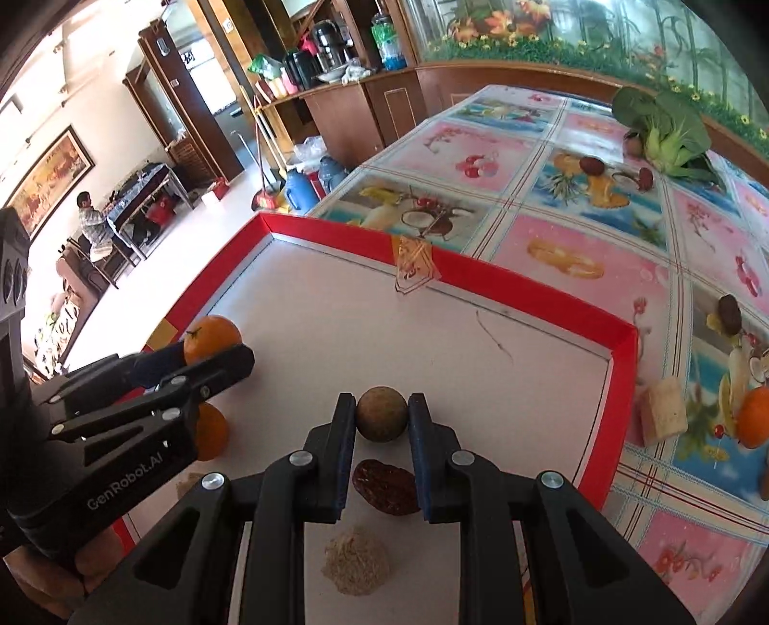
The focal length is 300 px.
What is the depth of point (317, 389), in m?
0.15
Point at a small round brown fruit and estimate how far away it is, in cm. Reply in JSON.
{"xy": [380, 411], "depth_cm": 11.1}
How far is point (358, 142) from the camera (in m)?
1.31
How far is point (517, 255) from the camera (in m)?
0.17
